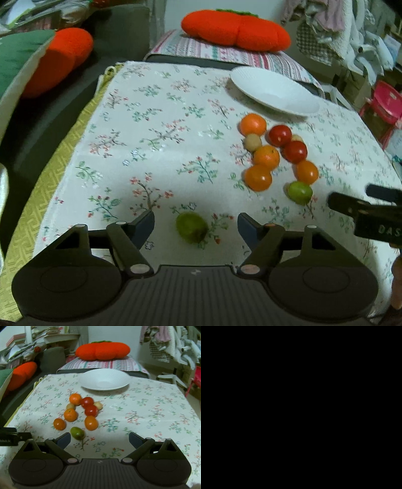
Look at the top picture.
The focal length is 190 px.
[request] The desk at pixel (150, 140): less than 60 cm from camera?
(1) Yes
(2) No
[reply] 1
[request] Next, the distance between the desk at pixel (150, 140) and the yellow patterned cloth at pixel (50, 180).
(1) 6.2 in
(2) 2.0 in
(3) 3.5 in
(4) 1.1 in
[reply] 1
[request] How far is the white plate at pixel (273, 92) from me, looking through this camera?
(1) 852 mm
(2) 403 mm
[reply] 2
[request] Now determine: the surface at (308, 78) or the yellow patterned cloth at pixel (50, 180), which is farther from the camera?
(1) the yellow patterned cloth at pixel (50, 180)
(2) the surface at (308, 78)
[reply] 2
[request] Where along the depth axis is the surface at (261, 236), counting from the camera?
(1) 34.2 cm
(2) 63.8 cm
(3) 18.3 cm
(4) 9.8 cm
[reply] 4
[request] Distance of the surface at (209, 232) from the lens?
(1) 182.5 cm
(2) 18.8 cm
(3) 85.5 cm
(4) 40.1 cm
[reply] 2
